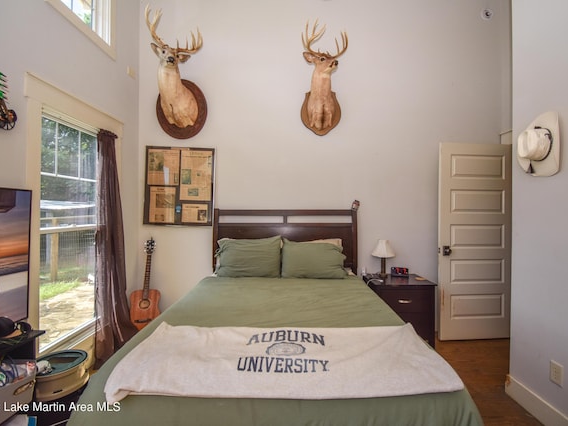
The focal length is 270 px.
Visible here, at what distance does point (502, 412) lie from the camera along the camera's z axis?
182 centimetres

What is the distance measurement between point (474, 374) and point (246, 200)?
2582mm

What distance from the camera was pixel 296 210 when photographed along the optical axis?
296 cm

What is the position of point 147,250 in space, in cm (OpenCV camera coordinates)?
(-146, 40, 291)

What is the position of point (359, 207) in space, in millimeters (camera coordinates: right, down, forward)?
(835, -60, 3007)

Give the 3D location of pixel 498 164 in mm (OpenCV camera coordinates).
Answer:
(2269, -513, 2880)

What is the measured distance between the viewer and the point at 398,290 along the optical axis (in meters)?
2.54

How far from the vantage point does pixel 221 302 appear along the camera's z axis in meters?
1.84

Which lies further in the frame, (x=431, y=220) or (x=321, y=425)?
(x=431, y=220)

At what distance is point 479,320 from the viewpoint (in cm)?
283

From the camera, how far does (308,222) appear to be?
2976 millimetres

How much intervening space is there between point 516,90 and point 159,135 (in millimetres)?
3230

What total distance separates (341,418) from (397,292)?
6.02ft

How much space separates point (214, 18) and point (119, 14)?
92 centimetres

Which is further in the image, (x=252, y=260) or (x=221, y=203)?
(x=221, y=203)

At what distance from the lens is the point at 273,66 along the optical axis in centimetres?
300

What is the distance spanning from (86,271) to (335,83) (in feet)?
10.1

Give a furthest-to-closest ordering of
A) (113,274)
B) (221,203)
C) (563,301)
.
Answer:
(221,203)
(113,274)
(563,301)

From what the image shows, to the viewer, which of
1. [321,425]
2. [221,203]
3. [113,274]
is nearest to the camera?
[321,425]

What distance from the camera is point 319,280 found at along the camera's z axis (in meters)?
2.41

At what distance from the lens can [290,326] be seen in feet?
4.81

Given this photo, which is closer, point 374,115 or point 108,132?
point 108,132

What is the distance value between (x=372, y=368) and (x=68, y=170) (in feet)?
8.27
